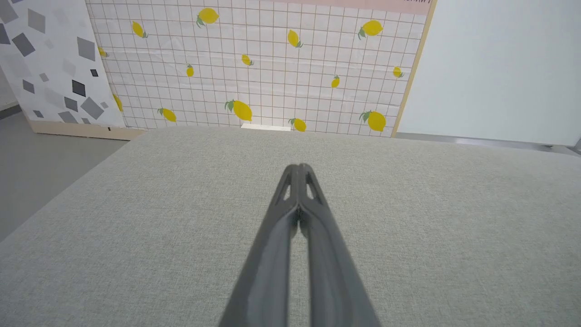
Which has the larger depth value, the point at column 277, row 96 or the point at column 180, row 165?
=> the point at column 277, row 96
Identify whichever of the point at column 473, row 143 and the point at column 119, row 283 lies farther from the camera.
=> the point at column 473, row 143
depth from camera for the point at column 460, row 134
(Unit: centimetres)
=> 117.6 centimetres
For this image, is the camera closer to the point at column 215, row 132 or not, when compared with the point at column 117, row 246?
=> nope
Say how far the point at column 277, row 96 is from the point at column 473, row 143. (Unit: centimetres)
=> 109.8 centimetres
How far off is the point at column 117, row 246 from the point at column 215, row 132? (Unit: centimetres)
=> 27.4 centimetres
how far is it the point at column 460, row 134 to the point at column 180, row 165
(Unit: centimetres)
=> 138.3 centimetres
